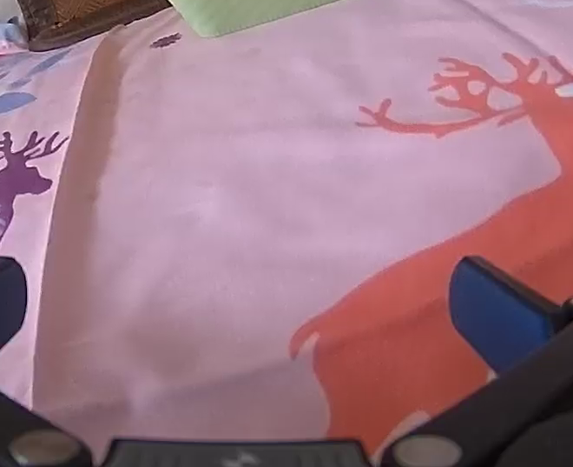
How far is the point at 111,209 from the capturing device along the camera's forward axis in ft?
0.931

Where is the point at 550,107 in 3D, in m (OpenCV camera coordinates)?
(0.108, -0.047, 0.245)

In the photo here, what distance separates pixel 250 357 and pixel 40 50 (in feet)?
1.557

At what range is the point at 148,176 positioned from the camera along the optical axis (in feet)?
0.974

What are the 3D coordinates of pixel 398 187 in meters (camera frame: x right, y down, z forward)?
(0.043, -0.017, 0.243)

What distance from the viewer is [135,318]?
22.8 centimetres

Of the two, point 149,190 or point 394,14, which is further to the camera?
point 394,14

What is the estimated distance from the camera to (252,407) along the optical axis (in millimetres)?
192

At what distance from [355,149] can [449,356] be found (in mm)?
111

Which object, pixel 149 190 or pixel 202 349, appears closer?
pixel 202 349

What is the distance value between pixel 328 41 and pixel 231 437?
9.51 inches

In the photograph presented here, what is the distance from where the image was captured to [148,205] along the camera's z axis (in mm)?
278

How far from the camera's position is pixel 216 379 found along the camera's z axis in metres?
0.200

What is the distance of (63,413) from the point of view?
7.87 inches

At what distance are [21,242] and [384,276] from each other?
167 mm

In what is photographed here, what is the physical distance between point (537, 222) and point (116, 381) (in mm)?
149

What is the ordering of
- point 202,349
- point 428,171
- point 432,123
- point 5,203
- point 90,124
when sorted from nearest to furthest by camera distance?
1. point 202,349
2. point 428,171
3. point 432,123
4. point 5,203
5. point 90,124

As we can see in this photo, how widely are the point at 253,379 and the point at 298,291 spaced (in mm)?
37

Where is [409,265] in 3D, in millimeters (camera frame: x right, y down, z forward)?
(41, 11, 214)

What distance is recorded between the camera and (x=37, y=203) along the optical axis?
0.304 meters

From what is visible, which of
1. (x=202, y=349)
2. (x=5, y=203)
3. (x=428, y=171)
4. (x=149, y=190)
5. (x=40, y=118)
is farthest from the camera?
(x=40, y=118)

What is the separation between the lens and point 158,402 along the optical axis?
198 mm

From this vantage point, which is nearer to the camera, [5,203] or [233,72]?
[5,203]
